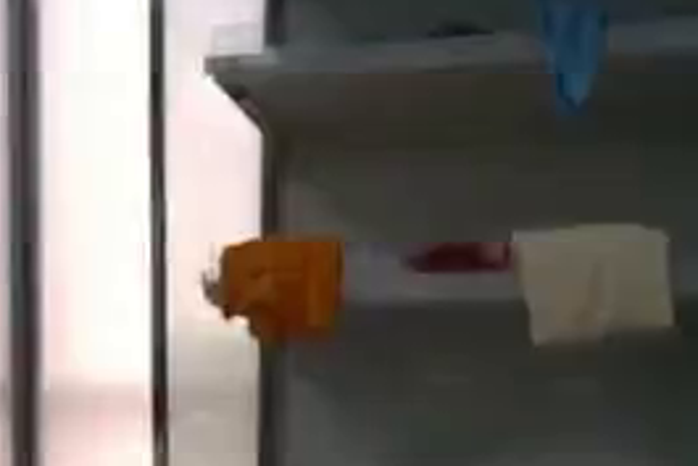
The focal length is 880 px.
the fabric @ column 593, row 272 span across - 194 mm
